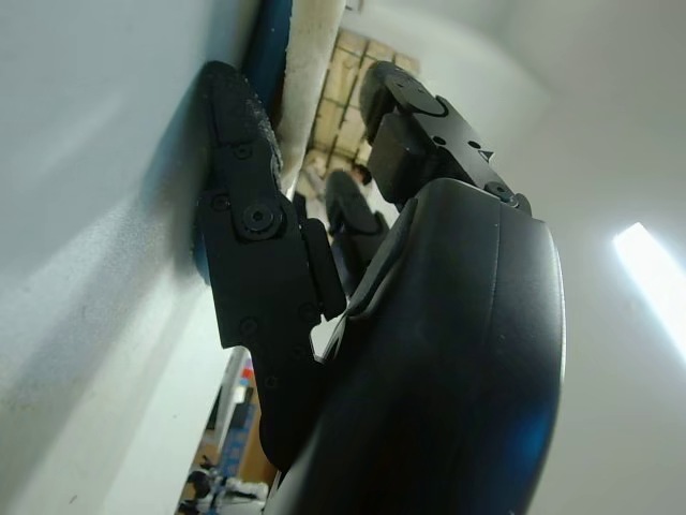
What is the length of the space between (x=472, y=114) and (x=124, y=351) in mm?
4068

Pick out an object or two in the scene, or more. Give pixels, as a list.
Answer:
- bread [312,64]

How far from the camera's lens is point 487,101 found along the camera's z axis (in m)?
3.49

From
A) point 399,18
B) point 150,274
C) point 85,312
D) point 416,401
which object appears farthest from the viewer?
point 399,18

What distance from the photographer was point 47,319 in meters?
0.06

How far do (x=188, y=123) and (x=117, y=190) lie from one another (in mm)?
35

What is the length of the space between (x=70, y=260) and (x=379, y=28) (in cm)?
408.6

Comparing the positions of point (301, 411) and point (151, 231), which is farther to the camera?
point (151, 231)

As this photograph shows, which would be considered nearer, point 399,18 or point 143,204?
point 143,204

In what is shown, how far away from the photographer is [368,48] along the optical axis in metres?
3.35

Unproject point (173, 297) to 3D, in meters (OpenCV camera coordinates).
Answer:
(-0.068, 0.020, 0.138)

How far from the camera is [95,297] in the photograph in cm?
7.8

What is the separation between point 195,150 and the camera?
110mm

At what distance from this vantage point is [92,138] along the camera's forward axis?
0.193ft

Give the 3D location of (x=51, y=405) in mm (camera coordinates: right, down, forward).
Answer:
(-65, 35, 73)

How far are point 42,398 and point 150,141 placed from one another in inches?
2.47

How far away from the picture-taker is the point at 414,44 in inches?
133.89

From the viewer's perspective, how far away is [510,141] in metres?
3.56
